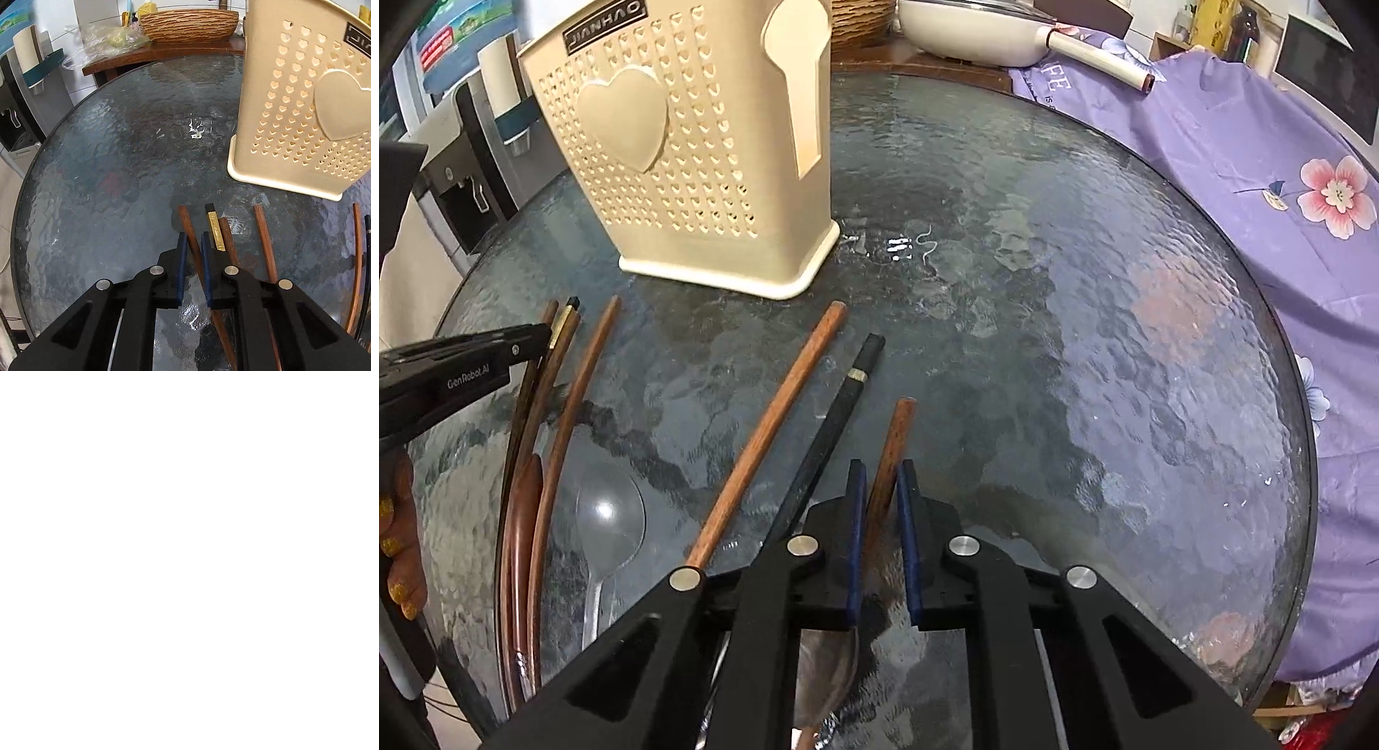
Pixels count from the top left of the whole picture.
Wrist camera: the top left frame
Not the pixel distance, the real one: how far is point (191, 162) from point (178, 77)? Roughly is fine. 22 cm.
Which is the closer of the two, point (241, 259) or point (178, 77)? Point (241, 259).
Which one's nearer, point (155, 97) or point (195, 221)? Point (195, 221).
